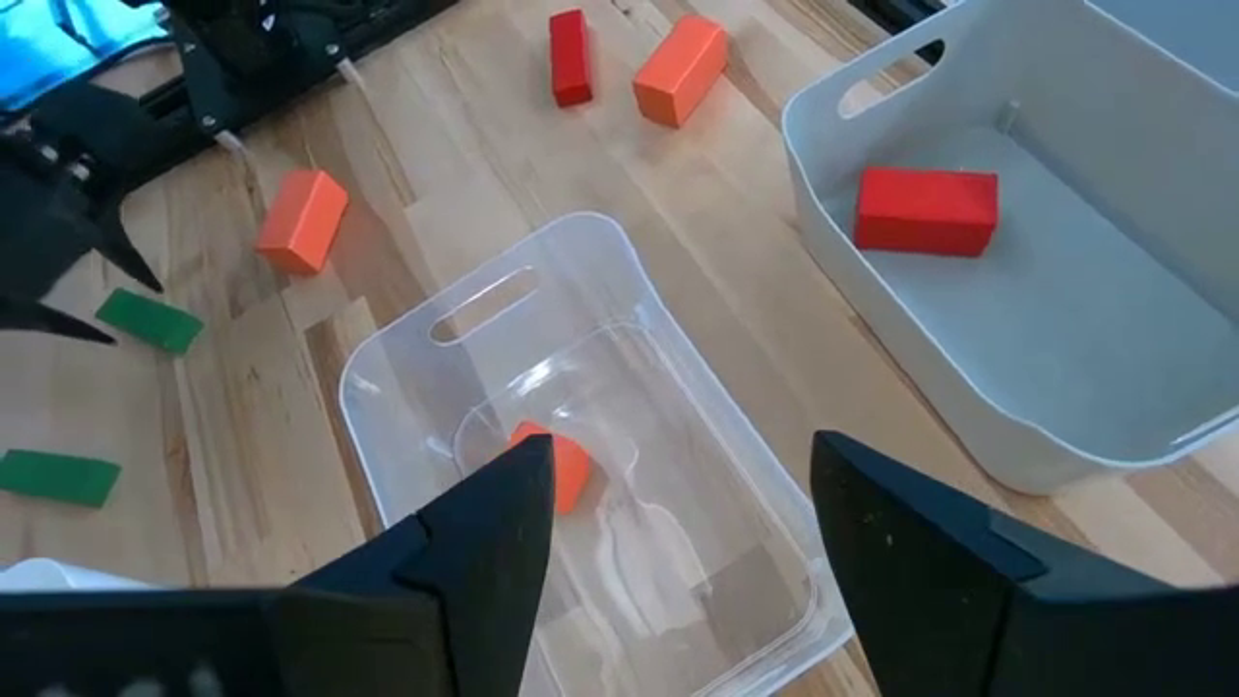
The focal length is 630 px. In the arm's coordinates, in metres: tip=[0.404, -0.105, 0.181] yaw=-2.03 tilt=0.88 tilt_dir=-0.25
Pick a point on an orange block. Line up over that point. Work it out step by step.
Orange block: at (570, 471)
Spot straight below the gripper: (761, 595)
Offset right in the picture ≈ -0.081 m
Offset up in the picture ≈ 0.053 m
Picture right, in the arm's axes = (cos(yaw), sin(yaw)) = (cos(-2.03), sin(-2.03)) = (-0.443, -0.896)
Picture up, in the arm's axes = (-sin(yaw), cos(yaw)) = (0.896, -0.443)
Move = offset right * picture right + offset up * picture up = -0.081 * (-0.443, -0.896) + 0.053 * (0.896, -0.443) = (0.083, 0.049) m
New position = tip + move = (0.404, -0.105) + (0.083, 0.049) = (0.487, -0.056) m
Length of the move = sqrt(0.083^2 + 0.049^2) = 0.096 m
Lined up already (within 0.02 m)? 0.096 >= 0.02, so no
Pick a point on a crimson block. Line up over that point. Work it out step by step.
Crimson block: at (926, 206)
Spot straight below the gripper: (761, 595)
Offset right in the picture ≈ 0.094 m
Offset up in the picture ≈ 0.162 m
Picture right, in the arm's axes = (cos(yaw), sin(yaw)) = (cos(-2.03), sin(-2.03)) = (-0.443, -0.896)
Picture up, in the arm's axes = (-sin(yaw), cos(yaw)) = (0.896, -0.443)
Move = offset right * picture right + offset up * picture up = 0.094 * (-0.443, -0.896) + 0.162 * (0.896, -0.443) = (0.104, -0.156) m
New position = tip + move = (0.404, -0.105) + (0.104, -0.156) = (0.508, -0.261) m
Length of the move = sqrt(0.104^2 + (-0.156)^2) = 0.187 m
Lined up already (within 0.02 m)? 0.187 >= 0.02, so no
